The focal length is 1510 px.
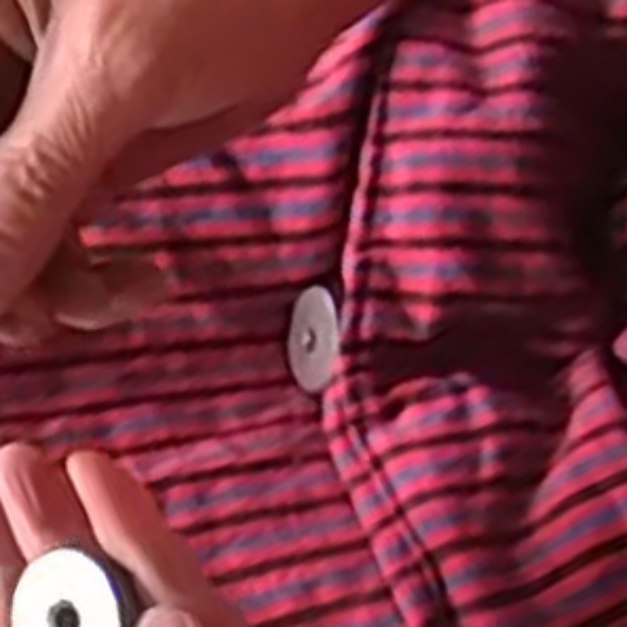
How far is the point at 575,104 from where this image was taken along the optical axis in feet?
1.420

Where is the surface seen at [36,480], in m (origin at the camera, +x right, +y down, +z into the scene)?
(-0.062, 0.038, 0.339)

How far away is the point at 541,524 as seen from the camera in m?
0.394

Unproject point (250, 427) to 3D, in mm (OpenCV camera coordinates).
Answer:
(-18, 33, 435)

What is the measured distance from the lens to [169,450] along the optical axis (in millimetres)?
423

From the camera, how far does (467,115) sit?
16.81 inches

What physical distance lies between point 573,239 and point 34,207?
190 millimetres

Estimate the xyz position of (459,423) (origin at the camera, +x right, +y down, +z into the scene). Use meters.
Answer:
(0.040, 0.030, 0.411)

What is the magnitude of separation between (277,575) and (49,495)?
8.7 cm

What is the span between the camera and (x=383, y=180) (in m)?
0.428

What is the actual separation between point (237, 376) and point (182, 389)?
0.058ft

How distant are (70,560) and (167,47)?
0.111 metres

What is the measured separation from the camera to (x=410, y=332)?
423 millimetres

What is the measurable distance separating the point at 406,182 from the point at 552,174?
4.1 centimetres

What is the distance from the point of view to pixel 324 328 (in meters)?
0.436

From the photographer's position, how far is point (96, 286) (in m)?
0.317

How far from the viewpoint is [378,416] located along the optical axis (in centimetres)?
41.4
